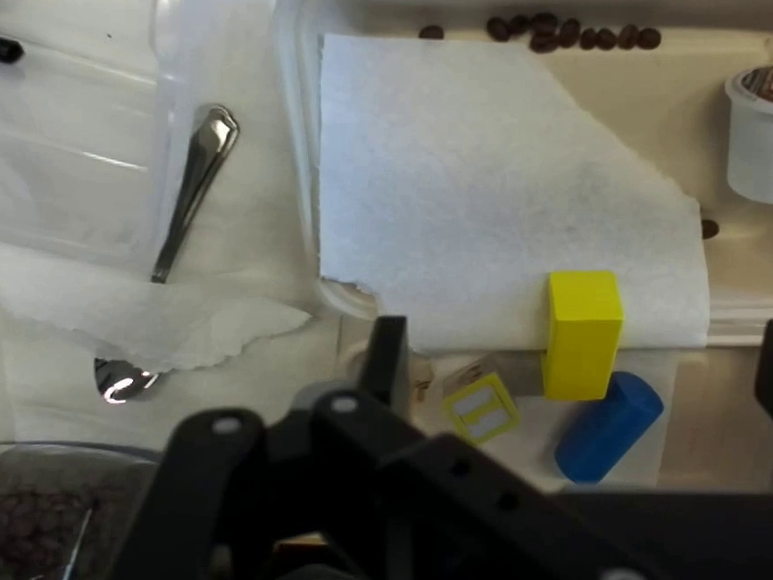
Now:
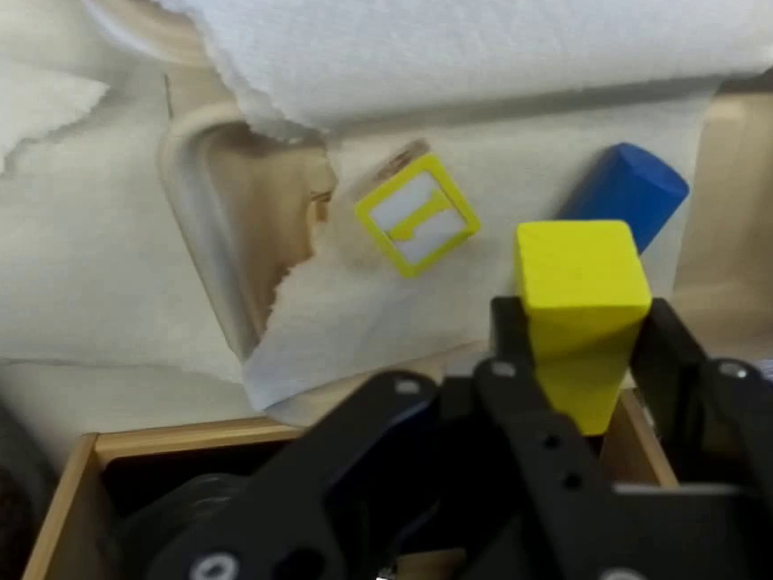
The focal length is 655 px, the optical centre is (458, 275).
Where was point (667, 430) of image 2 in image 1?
on the gripper
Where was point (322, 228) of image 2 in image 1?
[420, 406]
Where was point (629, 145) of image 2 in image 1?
[627, 373]
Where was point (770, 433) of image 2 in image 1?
on the gripper
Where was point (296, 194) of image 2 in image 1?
[406, 382]
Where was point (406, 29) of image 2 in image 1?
[486, 311]
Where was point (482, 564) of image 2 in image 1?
on the gripper
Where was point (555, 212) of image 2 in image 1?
[575, 411]
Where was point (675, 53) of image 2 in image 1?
[644, 335]
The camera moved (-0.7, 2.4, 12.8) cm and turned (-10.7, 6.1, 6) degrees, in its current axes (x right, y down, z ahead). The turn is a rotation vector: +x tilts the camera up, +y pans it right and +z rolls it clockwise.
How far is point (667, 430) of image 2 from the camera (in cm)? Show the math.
Match in image 1: it moves with the camera, so can't triangulate
Depth by eye ≈ 14.2 cm
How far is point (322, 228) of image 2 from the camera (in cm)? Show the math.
Match in image 1: (420, 406)
Lens distortion: small
With the camera's turn undone = (420, 406) rotated by (10.7, -6.1, -6) degrees = (358, 290)
Disparity in y = 290 - 228 = 62 px
Pixels from centre = 290 - 275 = 15 px
Depth = (focal length × move down - pixels from centre × move ahead) / disparity = (655 × 2.4 - 15 × 12.8) / 62 = (1572 - 192) / 62 = 1380 / 62 = 22.3 cm
